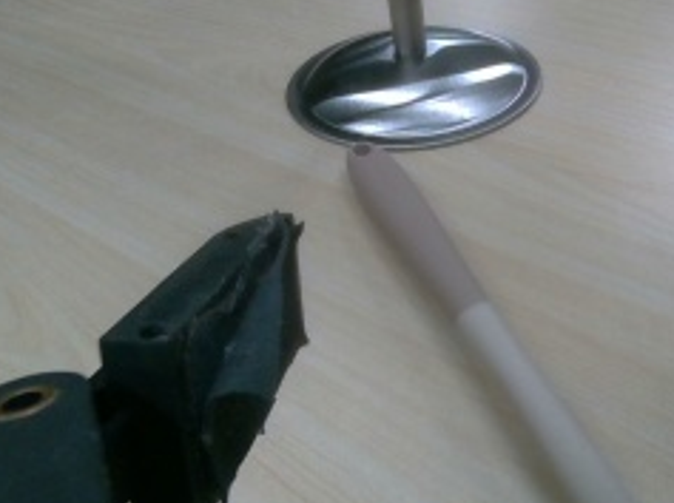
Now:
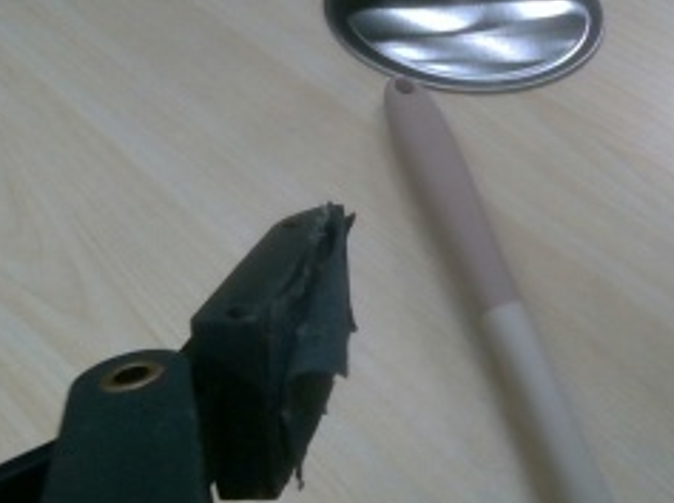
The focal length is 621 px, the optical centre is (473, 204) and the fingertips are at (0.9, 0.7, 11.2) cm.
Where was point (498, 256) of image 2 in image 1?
[466, 271]
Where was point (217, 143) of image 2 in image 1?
[199, 226]
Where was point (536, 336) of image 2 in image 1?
[510, 333]
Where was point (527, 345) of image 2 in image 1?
[503, 339]
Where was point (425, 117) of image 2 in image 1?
[383, 171]
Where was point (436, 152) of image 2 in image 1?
[399, 197]
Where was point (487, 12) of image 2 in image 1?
[436, 84]
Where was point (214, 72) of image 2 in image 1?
[192, 170]
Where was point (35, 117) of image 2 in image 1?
[30, 234]
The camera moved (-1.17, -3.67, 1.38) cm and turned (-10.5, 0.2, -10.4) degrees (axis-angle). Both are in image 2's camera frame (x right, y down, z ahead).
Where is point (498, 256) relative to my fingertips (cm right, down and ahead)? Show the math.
Same point in image 1: (466, 271)
Lens distortion: small
With the camera's turn undone = (466, 271) rotated by (10.5, -0.2, 10.4) degrees = (462, 155)
Parallax in y = 155 - 256 = -101 px
Pixels from centre = 155 - 204 = -49 px
Depth = (focal length · move down - pixels from centre · move ahead) / parallax = (621 · (-3.67) - (-49) · 1.38) / (-101) = (-2279.07 - (-67.62)) / (-101) = -2211.45 / (-101) = 21.9 cm
Right of the camera = (x - centre x) · depth / focal length = (498 - 473) · 21.9 / 621 = 0.9 cm
Down from the camera = (y - centre y) · depth / focal length = (256 - 204) · 21.9 / 621 = 1.8 cm
From the fingertips = (right, down, depth) - fingertips = (0.9, 1.8, 21.9) - (0.9, 0.7, 11.2) = (0.0, 1.1, 10.7) cm
Between the fingers? no
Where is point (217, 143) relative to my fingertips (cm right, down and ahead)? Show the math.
Same point in image 1: (199, 226)
Lens distortion: small
With the camera's turn undone = (199, 226) rotated by (10.5, -0.2, 10.4) degrees = (202, 61)
Parallax in y = 61 - 143 = -82 px
Pixels from centre = 61 - 204 = -143 px
Depth = (focal length · move down - pixels from centre · move ahead) / parallax = (621 · (-3.67) - (-143) · 1.38) / (-82) = (-2279.07 - (-197.34)) / (-82) = -2081.73 / (-82) = 25.4 cm
Right of the camera = (x - centre x) · depth / focal length = (217 - 473) · 25.4 / 621 = -10.5 cm
Down from the camera = (y - centre y) · depth / focal length = (143 - 204) · 25.4 / 621 = -2.5 cm
From the fingertips = (right, down, depth) - fingertips = (-10.5, -2.5, 25.4) - (0.9, 0.7, 11.2) = (-11.4, -3.2, 14.2) cm
Between the fingers? no
